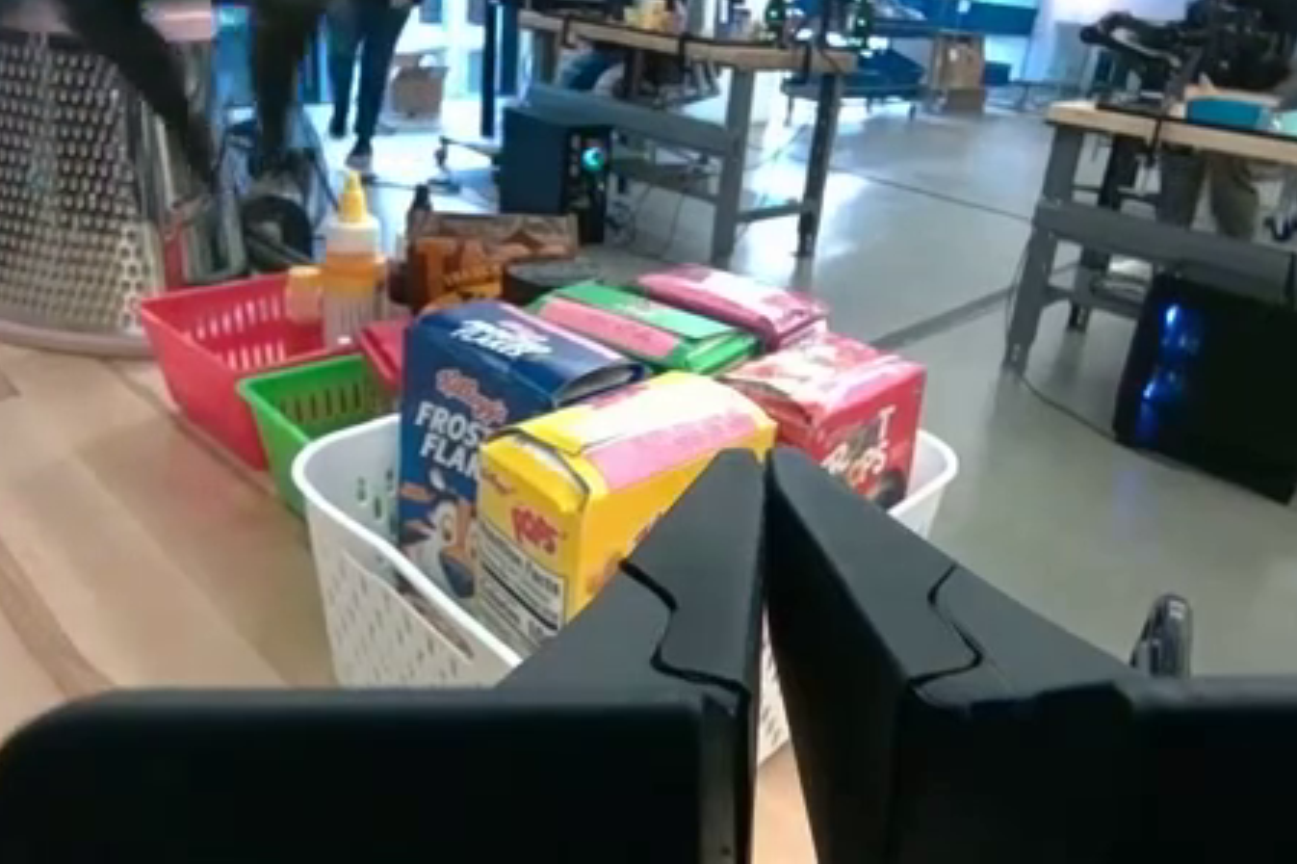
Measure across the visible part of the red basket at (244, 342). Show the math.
Real span ≈ 8.8 cm
Opposite edges: (183, 411), (285, 281)
Span in the image = √((285 - 183)² + (411 - 281)²) = 165 px
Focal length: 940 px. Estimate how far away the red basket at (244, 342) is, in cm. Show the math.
Distance from the camera = focal length × real span / span in the image = 940 × 8.8 / 165 = 50.1 cm
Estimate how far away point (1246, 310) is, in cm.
186.0
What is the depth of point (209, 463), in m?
0.439
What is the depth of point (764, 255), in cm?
283.0
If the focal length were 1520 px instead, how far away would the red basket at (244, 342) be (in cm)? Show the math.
Distance from the camera = focal length × real span / span in the image = 1520 × 8.8 / 165 = 81.1 cm
